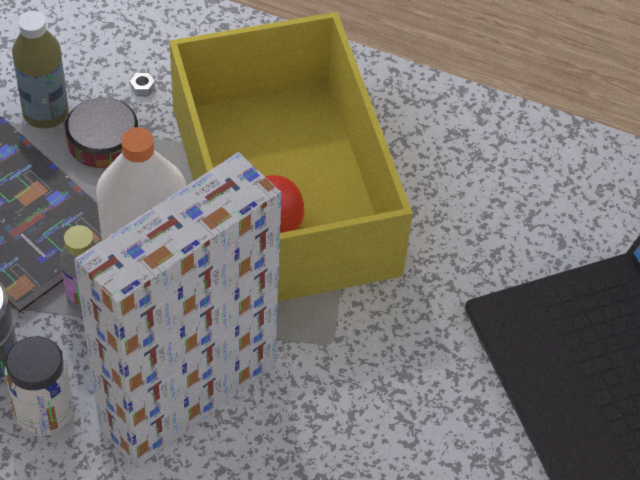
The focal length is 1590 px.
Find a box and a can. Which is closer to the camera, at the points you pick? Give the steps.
Box: pixel (182, 307), depth ~ 147.8 cm
Can: pixel (98, 130), depth ~ 185.2 cm
Comparison: 147.8 < 185.2
Closer: box
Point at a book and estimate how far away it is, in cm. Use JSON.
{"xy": [36, 218], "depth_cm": 179.4}
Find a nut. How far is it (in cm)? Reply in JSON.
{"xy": [142, 89], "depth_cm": 192.2}
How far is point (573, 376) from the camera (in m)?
1.715
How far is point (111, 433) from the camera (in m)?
1.638
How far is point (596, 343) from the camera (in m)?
1.739
